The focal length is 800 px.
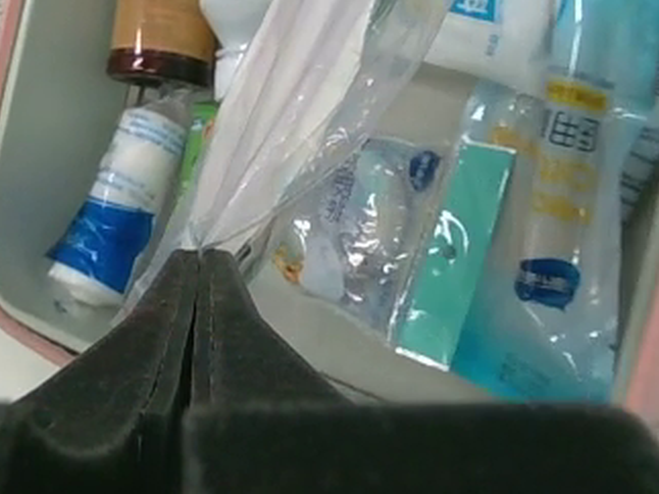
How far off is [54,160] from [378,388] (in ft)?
0.55

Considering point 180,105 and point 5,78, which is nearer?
point 5,78

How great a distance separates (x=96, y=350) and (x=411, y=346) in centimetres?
20.2

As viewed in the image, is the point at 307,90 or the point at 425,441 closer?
the point at 425,441

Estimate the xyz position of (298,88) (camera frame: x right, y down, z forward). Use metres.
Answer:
(-0.006, -0.032, 0.160)

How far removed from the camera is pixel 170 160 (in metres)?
0.33

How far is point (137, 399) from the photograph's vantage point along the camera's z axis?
0.265ft

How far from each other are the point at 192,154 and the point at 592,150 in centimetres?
15.8

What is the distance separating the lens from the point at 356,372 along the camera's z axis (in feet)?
1.04

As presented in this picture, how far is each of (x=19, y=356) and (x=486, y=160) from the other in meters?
0.27

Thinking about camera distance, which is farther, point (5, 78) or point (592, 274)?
point (5, 78)

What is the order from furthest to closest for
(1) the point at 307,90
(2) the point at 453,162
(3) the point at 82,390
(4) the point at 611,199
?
(2) the point at 453,162, (4) the point at 611,199, (1) the point at 307,90, (3) the point at 82,390

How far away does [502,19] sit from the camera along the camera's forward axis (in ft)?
0.87

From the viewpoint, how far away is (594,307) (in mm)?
249

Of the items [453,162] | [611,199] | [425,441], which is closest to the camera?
[425,441]

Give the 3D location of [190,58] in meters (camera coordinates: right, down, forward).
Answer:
(-0.057, -0.077, 0.320)

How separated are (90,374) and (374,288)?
0.21 m

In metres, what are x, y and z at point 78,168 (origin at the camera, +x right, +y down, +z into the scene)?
(-0.114, -0.035, 0.352)

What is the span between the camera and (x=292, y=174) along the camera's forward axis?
156mm

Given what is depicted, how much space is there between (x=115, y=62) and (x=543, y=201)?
18.1cm

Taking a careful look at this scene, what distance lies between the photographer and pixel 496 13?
0.27m

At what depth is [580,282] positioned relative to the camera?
250 mm

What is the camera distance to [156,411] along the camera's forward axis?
77 millimetres
